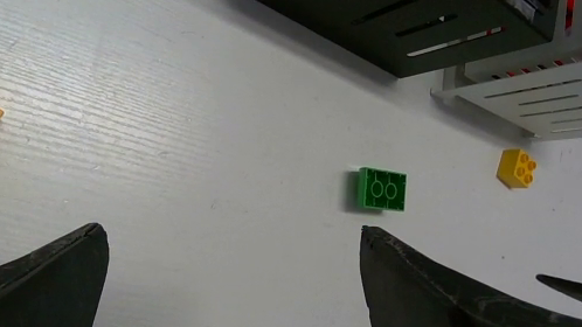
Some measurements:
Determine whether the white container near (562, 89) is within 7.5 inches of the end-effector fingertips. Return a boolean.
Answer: False
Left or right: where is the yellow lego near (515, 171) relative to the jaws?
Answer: right
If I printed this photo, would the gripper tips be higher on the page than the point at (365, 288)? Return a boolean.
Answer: True
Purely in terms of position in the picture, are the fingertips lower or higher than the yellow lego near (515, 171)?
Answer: Lower
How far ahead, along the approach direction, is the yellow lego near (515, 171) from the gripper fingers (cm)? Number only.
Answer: 23.4
